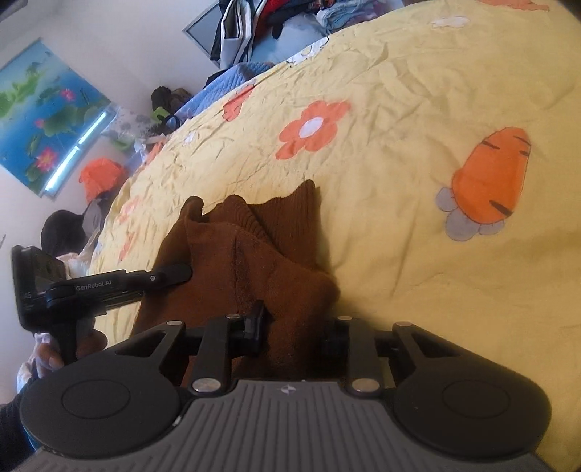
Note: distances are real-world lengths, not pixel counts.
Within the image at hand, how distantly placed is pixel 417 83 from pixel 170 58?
111.78 inches

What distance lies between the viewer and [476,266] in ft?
0.369

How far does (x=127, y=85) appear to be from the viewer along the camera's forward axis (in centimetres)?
215.9

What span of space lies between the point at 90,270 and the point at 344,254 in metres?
0.790

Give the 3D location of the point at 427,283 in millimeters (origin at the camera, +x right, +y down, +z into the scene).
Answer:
(73, 21, 127)

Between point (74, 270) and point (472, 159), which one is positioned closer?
point (472, 159)

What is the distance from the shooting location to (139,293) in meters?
0.187

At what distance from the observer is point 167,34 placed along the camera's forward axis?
1.816 m

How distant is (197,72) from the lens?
7.350 feet

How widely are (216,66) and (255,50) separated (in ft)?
2.973

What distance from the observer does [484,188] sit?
12.6 centimetres

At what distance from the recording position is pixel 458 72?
180 millimetres

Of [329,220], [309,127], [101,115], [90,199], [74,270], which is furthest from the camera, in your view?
[101,115]

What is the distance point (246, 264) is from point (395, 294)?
3.60 inches

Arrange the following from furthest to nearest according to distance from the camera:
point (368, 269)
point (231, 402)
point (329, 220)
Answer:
point (329, 220), point (368, 269), point (231, 402)

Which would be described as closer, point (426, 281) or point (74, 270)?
point (426, 281)

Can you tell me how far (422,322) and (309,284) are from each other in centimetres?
6.2

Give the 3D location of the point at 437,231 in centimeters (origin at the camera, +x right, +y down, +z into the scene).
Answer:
(8.4, -0.6, 13.6)

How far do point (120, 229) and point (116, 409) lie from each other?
680 mm

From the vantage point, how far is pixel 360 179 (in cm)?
19.3

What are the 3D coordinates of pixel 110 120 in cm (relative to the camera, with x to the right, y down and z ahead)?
(-171.9, -118.6, 201.5)

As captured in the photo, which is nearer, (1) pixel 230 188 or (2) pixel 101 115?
(1) pixel 230 188

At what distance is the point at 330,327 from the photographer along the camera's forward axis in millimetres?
96
